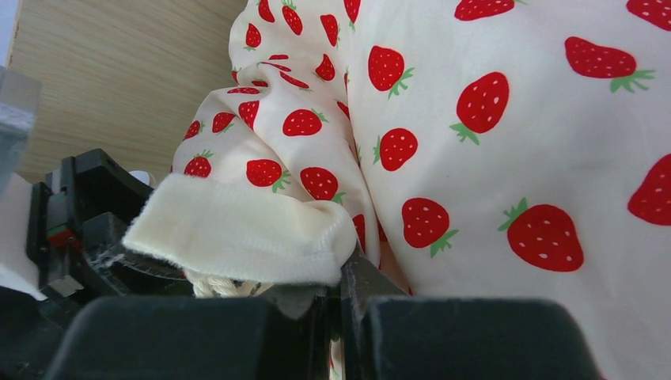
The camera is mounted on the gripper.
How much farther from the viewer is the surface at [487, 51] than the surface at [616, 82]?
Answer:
22 millimeters.
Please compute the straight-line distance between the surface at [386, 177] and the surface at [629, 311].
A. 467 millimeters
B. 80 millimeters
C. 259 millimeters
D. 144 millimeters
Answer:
B. 80 millimeters
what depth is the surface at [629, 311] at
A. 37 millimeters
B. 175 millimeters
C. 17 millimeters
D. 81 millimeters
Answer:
D. 81 millimeters
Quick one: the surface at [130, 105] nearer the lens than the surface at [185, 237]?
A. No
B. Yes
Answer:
A. No
